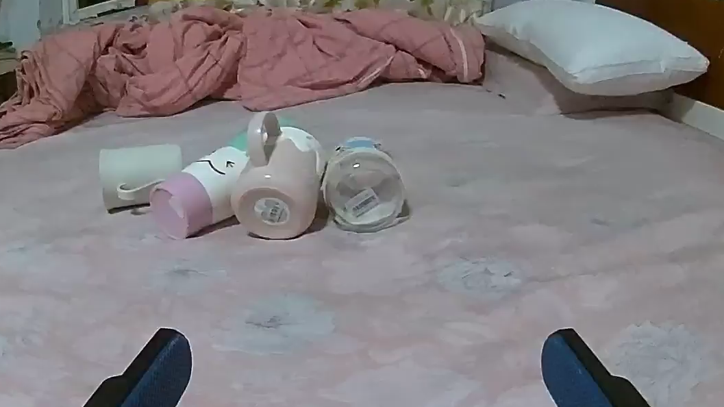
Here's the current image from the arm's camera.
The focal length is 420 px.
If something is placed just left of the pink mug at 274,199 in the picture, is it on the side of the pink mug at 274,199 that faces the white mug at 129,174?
yes
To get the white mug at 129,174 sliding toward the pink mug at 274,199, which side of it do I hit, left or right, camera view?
left
